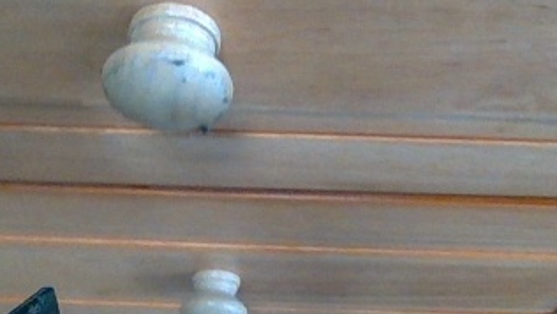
Which way should the round wooden knob located at (166, 82) be pushed to move it toward the nearest side edge of the photo, left or right? Answer: Left
If someone looks at this photo as it is, which side, right or left, should they search for the round wooden knob located at (166, 82)? Answer: Left
